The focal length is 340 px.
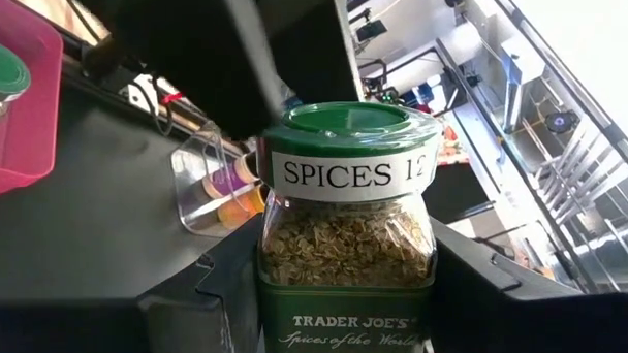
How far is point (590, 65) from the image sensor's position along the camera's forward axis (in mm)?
3189

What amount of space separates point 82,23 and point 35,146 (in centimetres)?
28.3

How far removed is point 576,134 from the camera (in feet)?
12.063

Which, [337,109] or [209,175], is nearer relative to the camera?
[337,109]

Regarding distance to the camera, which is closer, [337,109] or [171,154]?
[337,109]

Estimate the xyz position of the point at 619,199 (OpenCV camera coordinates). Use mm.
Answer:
(3141, 239, 3438)

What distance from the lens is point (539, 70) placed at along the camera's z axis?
3.855 metres

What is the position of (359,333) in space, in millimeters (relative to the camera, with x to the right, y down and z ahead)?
(11, 36, 77)

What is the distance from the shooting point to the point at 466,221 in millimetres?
4437

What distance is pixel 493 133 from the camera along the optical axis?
4579 mm

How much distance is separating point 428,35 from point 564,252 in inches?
132.07

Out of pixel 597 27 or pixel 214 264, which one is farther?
pixel 597 27

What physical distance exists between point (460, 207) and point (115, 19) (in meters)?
4.933

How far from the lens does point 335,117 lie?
8.6cm

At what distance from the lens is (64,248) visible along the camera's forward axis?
1.097 ft

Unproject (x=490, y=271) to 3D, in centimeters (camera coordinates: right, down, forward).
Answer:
(3.5, 1.9, 6.7)

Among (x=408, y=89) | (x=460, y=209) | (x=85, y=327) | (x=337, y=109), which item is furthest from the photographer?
(x=408, y=89)

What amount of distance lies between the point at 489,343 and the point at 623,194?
455.6 centimetres

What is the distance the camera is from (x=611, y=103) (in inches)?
121.57

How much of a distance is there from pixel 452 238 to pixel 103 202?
16.63 inches

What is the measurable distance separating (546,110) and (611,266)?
1841 millimetres

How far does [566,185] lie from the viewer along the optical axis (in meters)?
3.915

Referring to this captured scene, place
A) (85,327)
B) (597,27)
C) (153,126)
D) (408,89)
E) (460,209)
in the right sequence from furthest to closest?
(408,89) → (460,209) → (597,27) → (153,126) → (85,327)
